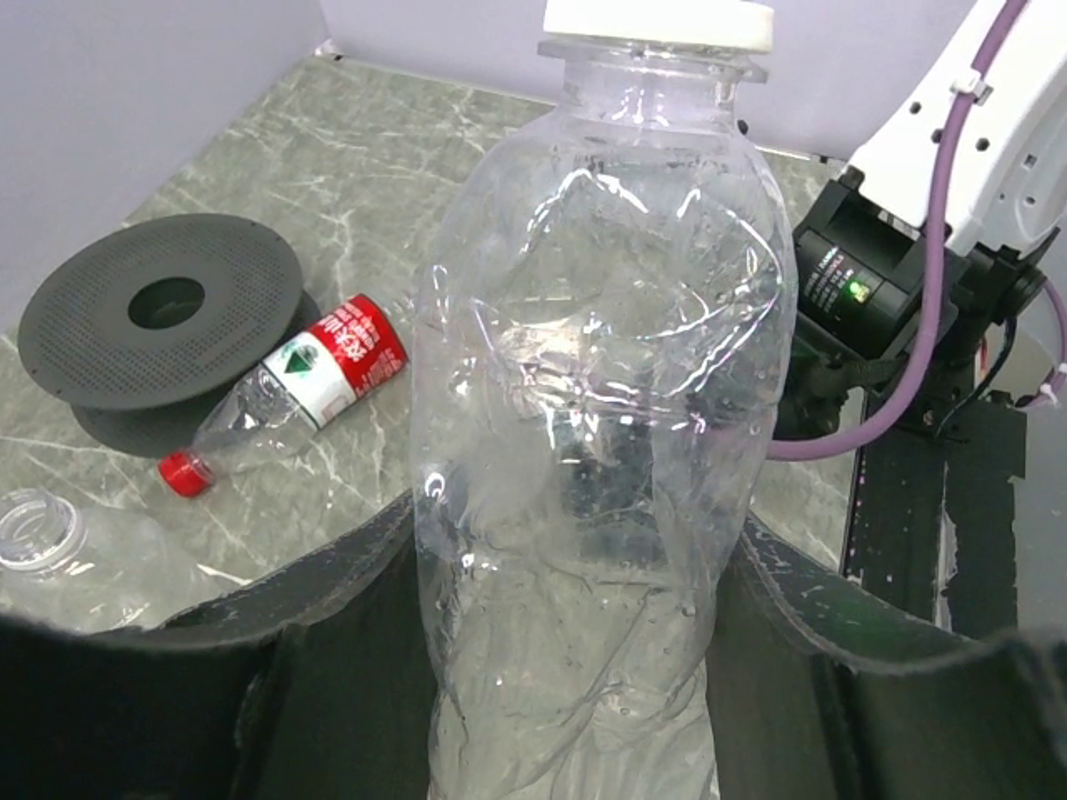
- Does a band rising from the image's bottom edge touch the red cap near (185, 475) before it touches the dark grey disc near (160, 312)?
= yes
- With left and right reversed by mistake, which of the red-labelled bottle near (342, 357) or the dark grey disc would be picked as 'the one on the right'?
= the dark grey disc
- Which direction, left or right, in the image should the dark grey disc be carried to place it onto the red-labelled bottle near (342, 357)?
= right
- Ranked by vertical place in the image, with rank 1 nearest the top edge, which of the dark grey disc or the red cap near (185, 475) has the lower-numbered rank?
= the dark grey disc
